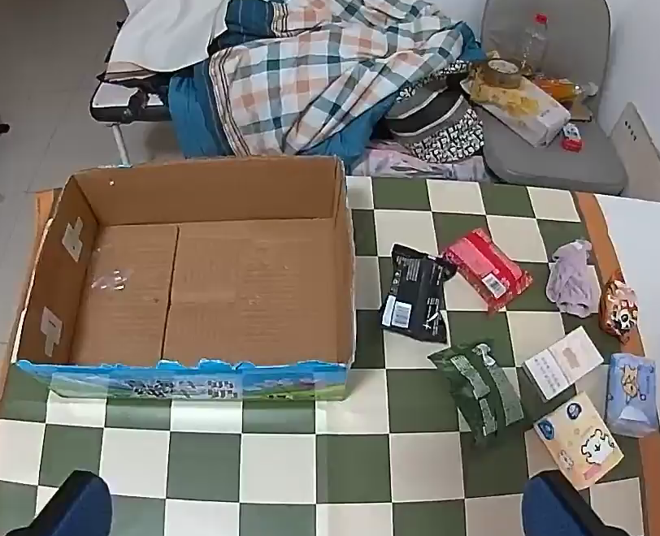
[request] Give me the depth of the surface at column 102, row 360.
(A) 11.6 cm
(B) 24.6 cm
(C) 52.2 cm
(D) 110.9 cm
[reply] C
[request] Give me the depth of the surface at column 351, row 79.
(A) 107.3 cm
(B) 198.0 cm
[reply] A
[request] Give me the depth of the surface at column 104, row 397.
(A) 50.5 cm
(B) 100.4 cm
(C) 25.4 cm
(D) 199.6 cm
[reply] A
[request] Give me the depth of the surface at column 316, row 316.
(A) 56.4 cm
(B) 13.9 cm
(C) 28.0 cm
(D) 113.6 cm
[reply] A
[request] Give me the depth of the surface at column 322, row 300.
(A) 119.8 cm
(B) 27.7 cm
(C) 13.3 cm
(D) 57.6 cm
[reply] D
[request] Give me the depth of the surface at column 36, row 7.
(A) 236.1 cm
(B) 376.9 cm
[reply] A
